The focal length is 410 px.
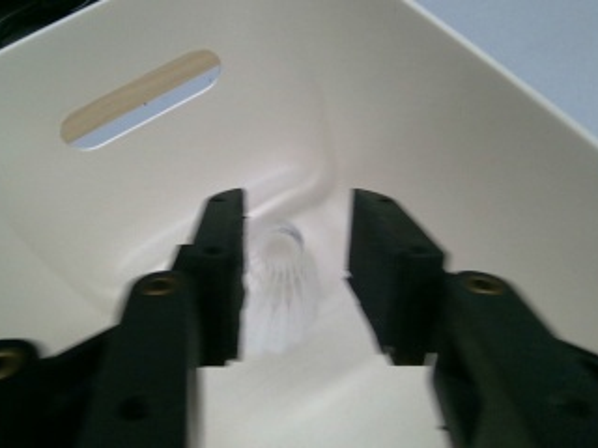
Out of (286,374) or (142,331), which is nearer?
(142,331)

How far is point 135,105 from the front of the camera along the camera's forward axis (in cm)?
18.9

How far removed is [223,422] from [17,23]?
5.629 feet

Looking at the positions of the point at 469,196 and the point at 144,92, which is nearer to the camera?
the point at 469,196

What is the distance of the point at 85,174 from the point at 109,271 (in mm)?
66

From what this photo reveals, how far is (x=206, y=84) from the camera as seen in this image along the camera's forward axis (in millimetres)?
210

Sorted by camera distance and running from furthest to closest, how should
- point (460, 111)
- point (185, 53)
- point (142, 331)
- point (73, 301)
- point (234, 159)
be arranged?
point (234, 159), point (73, 301), point (185, 53), point (460, 111), point (142, 331)

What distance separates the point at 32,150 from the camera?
17.2cm

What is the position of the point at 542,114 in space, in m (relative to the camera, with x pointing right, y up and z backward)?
(0.066, 0.030, -0.114)

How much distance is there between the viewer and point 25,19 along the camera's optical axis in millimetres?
1371

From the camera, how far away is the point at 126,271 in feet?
0.790

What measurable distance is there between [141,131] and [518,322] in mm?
187

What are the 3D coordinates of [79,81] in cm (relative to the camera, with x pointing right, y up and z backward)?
(-9.4, 6.1, -16.5)

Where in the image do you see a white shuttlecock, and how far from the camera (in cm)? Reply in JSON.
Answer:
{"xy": [281, 280], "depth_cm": 24.5}

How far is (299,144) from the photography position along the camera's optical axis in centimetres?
25.7

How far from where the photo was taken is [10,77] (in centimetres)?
14.8

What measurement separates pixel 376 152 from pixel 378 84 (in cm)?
4.1

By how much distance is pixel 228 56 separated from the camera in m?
0.196
